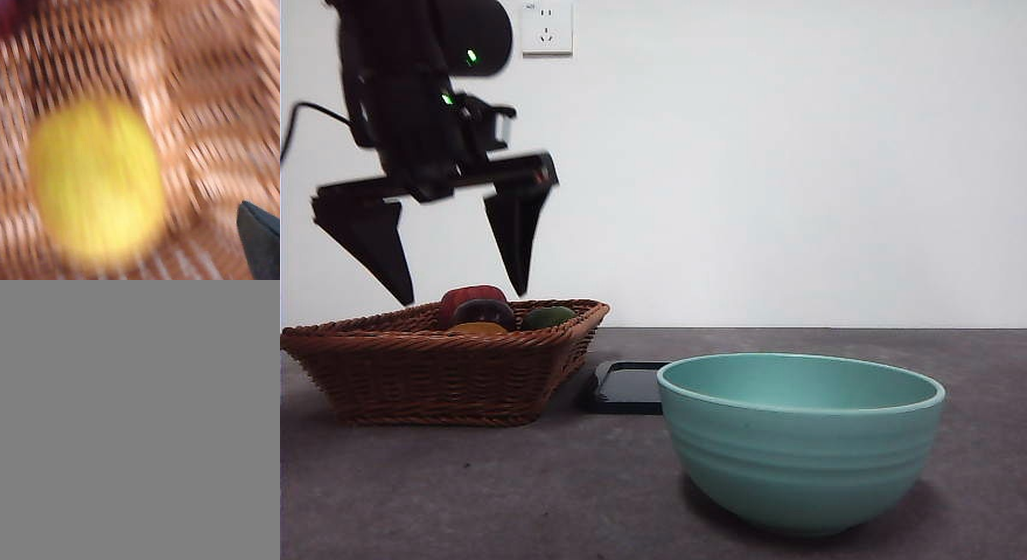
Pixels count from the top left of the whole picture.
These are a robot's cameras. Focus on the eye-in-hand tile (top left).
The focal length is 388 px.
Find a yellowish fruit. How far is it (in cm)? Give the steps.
Pixel: (97, 181)
Edges: (35, 201), (158, 166)
Apparent span = √((158 - 35)² + (201 - 166)²) = 128 px
True span ≈ 5.5 cm
Distance from the camera = focal length × true span / apparent span = 388 × 5.5 / 128 = 16.7 cm
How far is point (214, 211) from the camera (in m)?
0.192
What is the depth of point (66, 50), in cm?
19.5
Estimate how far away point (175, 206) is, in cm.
20.4
